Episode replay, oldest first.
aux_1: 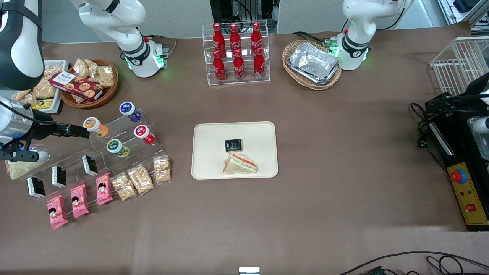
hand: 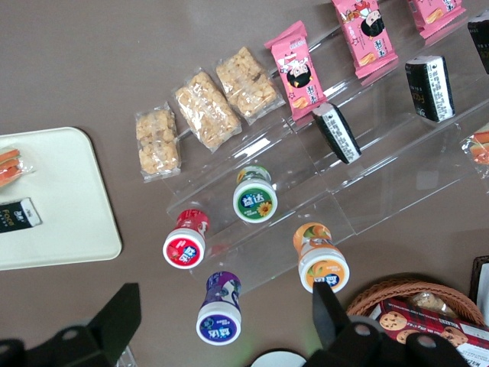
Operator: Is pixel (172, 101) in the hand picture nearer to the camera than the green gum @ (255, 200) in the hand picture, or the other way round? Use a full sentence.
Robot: Between the green gum @ (255, 200) in the hand picture and pixel (172, 101) in the hand picture, the lens is nearest to the green gum @ (255, 200) in the hand picture.
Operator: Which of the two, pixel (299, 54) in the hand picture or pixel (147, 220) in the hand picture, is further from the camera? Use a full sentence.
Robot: Given pixel (299, 54) in the hand picture and pixel (147, 220) in the hand picture, the farther one from the lens is pixel (147, 220) in the hand picture.
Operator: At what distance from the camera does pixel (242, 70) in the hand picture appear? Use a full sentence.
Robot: Along the camera's viewing axis, pixel (242, 70) in the hand picture is 44.1 cm out.
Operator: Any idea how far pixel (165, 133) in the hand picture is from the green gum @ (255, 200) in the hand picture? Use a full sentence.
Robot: Between pixel (165, 133) in the hand picture and the green gum @ (255, 200) in the hand picture, the distance is 20.6 cm.
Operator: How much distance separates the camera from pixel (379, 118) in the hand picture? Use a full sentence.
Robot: Pixel (379, 118) in the hand picture lies at roughly 49.6 cm from the camera.
